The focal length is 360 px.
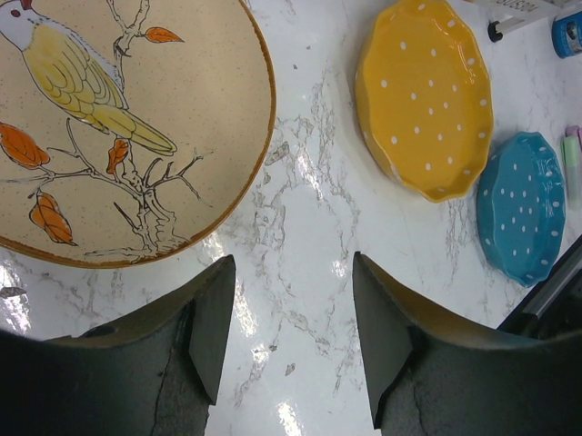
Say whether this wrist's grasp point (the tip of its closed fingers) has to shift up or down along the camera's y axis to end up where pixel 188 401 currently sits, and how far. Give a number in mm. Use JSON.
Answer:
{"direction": "down", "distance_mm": 26}

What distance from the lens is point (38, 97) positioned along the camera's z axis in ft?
0.593

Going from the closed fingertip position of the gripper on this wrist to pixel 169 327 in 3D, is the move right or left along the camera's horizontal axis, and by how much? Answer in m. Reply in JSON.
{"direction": "left", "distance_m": 0.026}

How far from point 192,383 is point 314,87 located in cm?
25.3

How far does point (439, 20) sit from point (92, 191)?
0.352m

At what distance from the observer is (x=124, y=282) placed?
21.4cm

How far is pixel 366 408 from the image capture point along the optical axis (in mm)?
326

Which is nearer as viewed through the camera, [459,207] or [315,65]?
[315,65]

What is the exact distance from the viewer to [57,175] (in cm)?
18.5

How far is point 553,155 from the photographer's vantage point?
47.7 cm

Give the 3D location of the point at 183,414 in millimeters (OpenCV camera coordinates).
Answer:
(-26, 45, 82)

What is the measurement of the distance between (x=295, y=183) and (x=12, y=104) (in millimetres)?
177

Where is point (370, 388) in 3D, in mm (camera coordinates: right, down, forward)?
(24, 54, 113)

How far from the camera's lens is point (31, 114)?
0.179 meters

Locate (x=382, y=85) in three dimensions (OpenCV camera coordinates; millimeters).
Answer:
(77, -120, 318)

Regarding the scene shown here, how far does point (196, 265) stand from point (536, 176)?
0.471 m

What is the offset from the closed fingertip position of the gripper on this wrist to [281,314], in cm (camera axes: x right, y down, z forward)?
(-1.0, 5.5, 12.5)

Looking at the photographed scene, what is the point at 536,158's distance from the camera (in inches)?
18.74

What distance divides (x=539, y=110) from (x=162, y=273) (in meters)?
0.554

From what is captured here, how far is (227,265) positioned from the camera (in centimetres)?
13.4

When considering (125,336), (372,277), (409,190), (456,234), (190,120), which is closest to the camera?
(125,336)

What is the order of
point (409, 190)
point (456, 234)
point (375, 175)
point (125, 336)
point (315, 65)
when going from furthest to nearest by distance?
point (456, 234) → point (409, 190) → point (375, 175) → point (315, 65) → point (125, 336)

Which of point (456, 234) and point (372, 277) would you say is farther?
point (456, 234)

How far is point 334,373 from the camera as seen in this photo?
0.304 meters

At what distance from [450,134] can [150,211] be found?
12.19 inches

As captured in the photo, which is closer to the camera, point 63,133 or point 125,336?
point 125,336

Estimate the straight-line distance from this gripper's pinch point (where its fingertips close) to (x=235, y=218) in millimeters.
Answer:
113
